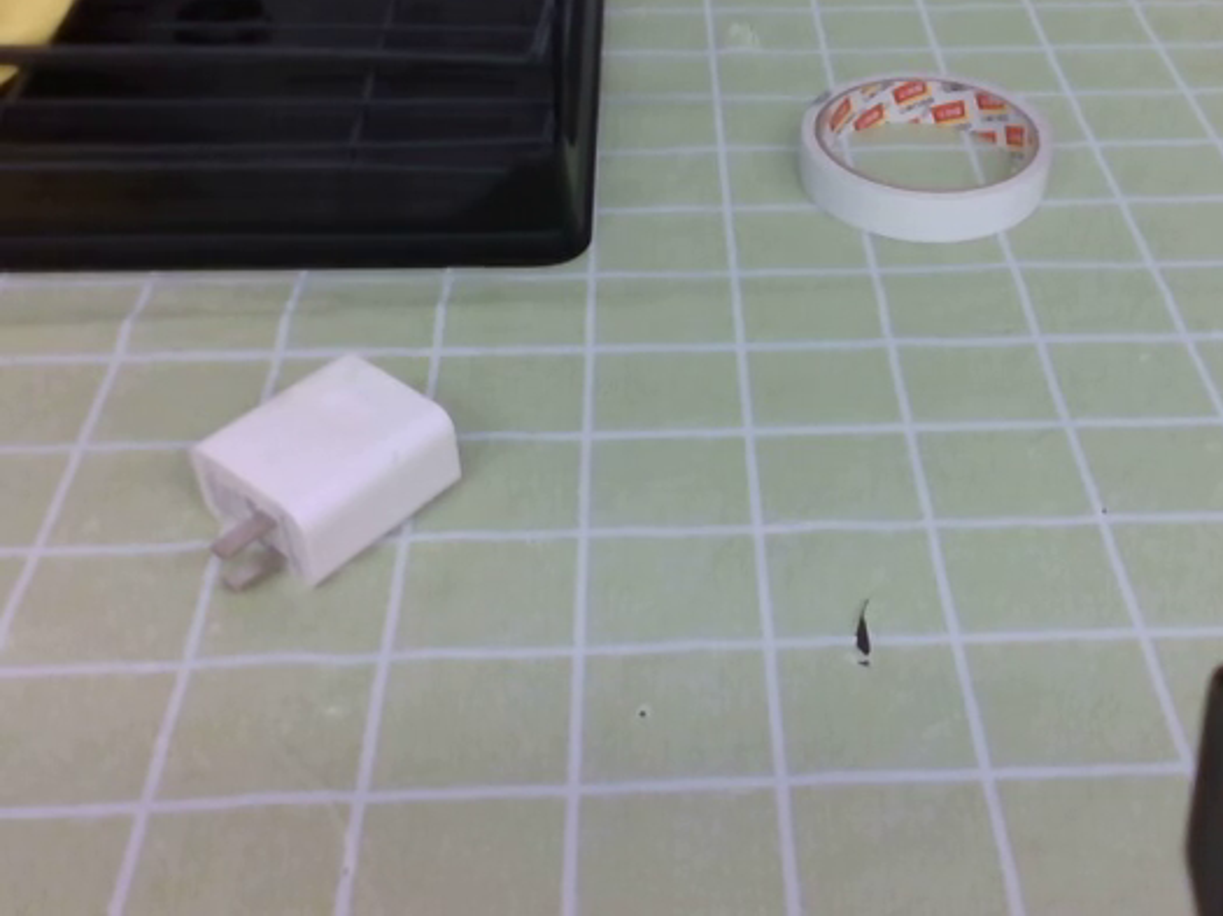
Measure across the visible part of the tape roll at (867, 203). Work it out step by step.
Real size ≈ 9.0 cm
Edge pixels: (800, 158), (1049, 158)
Size in pixels = 1049 - 800 = 249 px
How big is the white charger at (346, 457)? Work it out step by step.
Real size ≈ 6.4 cm
Edge pixels: (219, 537), (432, 404)
Size in pixels = sqrt((432 - 219)^2 + (537 - 404)^2) = 251 px
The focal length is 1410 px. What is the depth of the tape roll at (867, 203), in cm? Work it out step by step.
Distance from the camera = focal length * real size / size in pixels = 1410 * 9.0 / 249 = 51.0 cm
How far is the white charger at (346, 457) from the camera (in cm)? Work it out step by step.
Distance from the camera = focal length * real size / size in pixels = 1410 * 6.4 / 251 = 36.0 cm
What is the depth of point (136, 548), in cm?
37.9
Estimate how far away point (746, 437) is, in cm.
42.3
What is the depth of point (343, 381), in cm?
39.2
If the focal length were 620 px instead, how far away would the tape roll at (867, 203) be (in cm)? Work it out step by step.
Distance from the camera = focal length * real size / size in pixels = 620 * 9.0 / 249 = 22.4 cm
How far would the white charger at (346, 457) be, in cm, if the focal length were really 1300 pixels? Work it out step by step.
Distance from the camera = focal length * real size / size in pixels = 1300 * 6.4 / 251 = 33.1 cm
